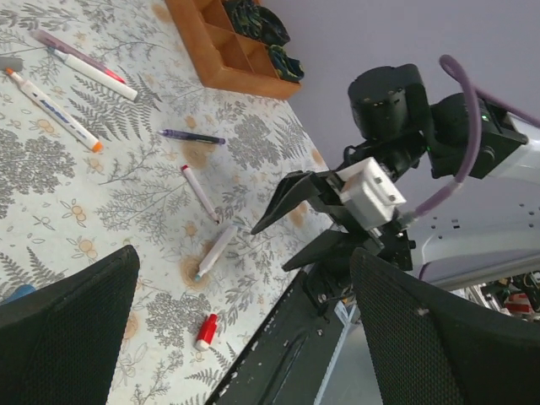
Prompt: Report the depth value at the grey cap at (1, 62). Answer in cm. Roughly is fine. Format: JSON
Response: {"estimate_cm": 33}

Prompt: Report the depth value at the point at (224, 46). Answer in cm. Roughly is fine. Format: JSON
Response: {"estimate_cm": 65}

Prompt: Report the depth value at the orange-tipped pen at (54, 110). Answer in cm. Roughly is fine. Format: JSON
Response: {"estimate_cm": 36}

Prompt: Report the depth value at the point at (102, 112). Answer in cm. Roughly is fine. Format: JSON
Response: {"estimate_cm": 41}

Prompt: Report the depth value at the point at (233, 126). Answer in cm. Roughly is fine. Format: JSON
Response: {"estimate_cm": 61}

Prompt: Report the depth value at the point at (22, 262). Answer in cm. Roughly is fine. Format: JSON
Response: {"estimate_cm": 29}

